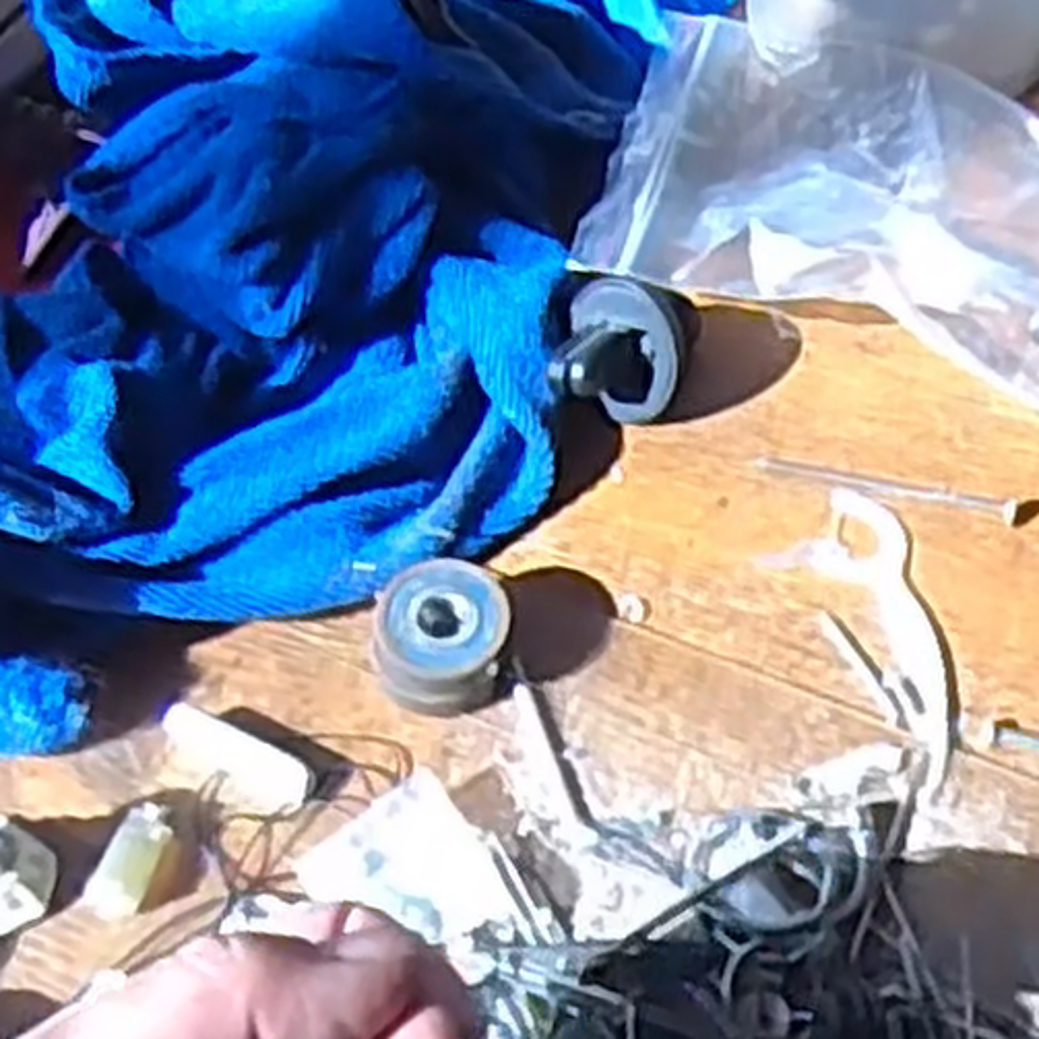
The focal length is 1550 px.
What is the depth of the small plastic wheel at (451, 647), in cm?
34.3
